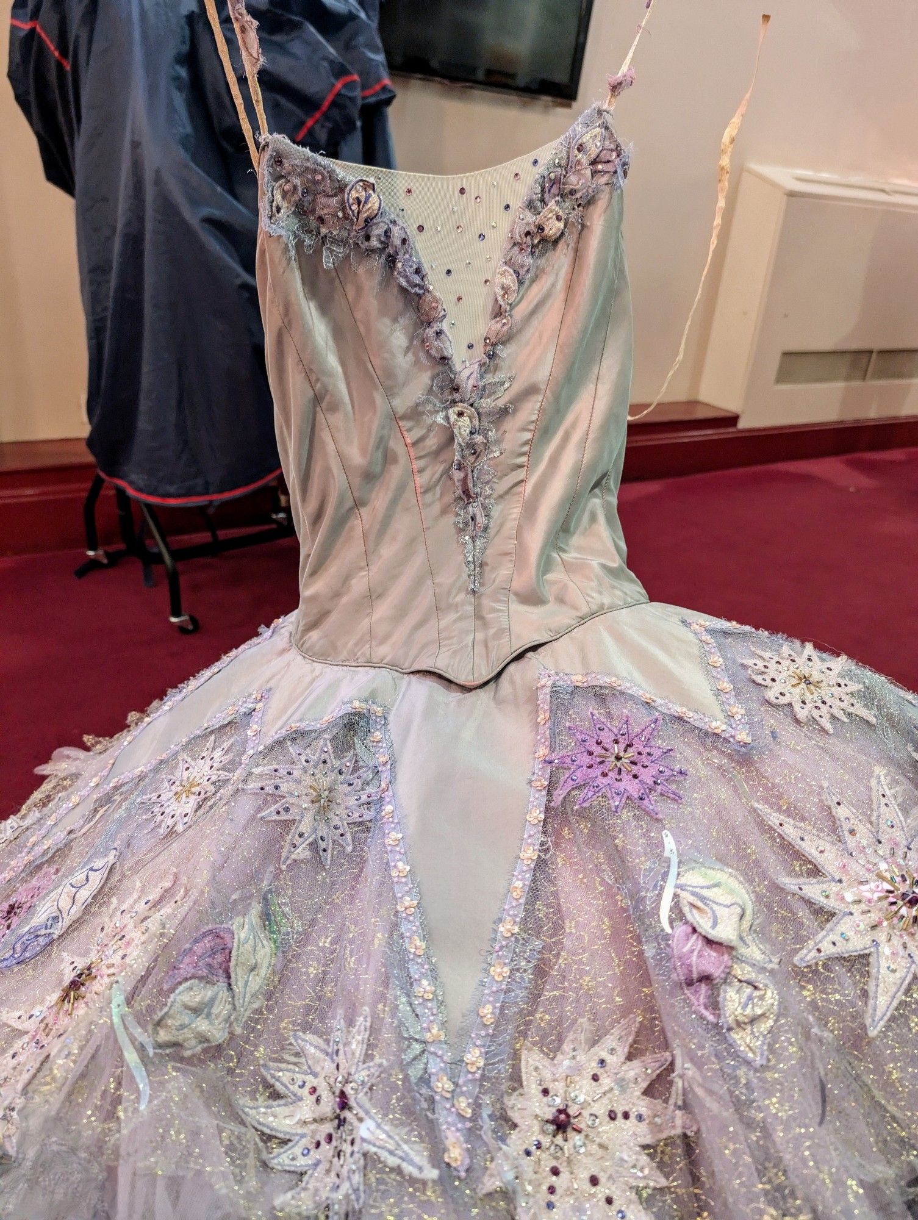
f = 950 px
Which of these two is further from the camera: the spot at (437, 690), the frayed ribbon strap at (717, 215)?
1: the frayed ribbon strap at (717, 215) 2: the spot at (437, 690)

1

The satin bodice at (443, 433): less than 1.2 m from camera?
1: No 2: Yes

2

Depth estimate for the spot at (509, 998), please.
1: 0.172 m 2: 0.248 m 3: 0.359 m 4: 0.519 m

4

